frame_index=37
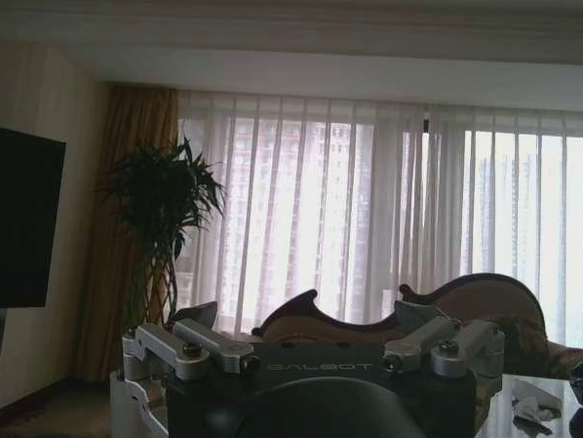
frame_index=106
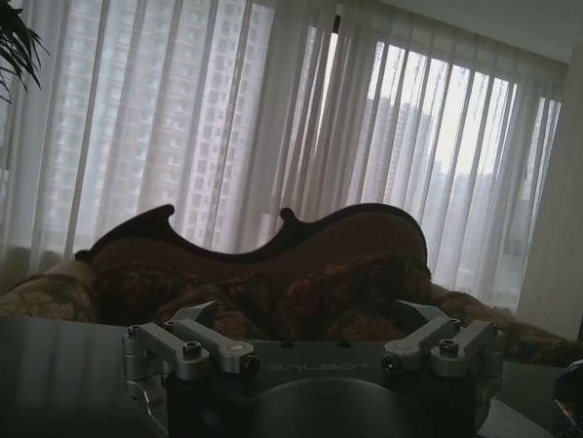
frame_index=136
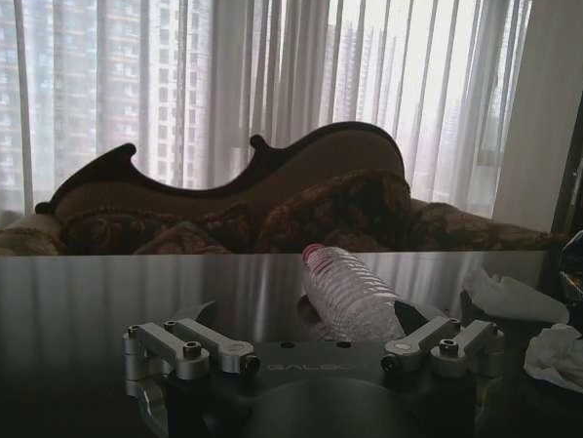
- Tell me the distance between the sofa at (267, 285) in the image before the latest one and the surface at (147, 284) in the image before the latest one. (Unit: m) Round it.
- 0.5 meters
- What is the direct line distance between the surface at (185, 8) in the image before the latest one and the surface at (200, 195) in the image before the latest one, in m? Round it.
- 1.1 meters
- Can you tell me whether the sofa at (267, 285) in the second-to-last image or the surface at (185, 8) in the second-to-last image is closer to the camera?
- The sofa at (267, 285) in the second-to-last image
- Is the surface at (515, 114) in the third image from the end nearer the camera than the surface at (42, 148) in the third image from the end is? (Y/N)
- N
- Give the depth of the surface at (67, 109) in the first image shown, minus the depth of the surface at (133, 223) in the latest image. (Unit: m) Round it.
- 0.7 meters
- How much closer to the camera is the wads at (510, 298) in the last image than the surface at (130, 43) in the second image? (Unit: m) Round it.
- 1.7 meters
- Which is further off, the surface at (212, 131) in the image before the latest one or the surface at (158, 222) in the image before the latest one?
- The surface at (212, 131) in the image before the latest one
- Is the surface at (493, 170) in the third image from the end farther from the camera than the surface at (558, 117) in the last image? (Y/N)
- Y
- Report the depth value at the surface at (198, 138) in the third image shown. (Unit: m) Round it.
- 2.2 meters
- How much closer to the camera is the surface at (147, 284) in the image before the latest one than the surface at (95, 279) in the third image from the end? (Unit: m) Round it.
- 0.9 meters
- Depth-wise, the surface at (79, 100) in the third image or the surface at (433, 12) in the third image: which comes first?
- The surface at (79, 100) in the third image
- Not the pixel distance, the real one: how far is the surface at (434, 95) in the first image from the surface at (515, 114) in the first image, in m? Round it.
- 0.6 meters
